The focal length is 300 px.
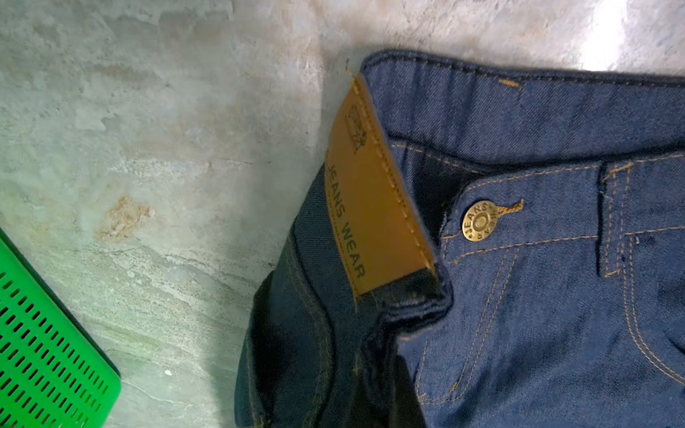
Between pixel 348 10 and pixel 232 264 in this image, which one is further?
pixel 232 264

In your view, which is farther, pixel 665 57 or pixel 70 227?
pixel 70 227

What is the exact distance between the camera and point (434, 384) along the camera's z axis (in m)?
0.212

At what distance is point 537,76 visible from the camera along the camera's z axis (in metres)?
0.112

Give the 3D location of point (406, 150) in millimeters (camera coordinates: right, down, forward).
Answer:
(30, -28, 136)

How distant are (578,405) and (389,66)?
0.803 feet

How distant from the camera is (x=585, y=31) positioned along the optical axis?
0.103 metres

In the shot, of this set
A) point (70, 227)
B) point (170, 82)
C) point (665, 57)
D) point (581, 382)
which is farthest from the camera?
point (70, 227)

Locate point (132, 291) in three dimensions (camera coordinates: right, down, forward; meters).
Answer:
(-0.157, 0.054, 0.253)

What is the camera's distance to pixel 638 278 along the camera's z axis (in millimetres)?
140

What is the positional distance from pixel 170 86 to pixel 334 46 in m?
0.085

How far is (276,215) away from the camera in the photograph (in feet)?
0.606

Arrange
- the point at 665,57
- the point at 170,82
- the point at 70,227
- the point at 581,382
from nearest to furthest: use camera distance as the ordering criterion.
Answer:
1. the point at 665,57
2. the point at 170,82
3. the point at 581,382
4. the point at 70,227

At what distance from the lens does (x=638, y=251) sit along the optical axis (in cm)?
13.3

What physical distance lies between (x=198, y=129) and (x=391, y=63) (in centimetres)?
10.6

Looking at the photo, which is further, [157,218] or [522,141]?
[157,218]

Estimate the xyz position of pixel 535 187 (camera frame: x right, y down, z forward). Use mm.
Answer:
(90, -11, 128)

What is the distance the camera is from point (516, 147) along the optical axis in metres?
0.126

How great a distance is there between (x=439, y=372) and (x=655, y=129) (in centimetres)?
17.8

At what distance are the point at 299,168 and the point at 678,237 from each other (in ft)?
0.636

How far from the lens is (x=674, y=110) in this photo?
107 millimetres

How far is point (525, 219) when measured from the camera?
135mm

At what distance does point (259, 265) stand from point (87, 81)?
0.128 meters
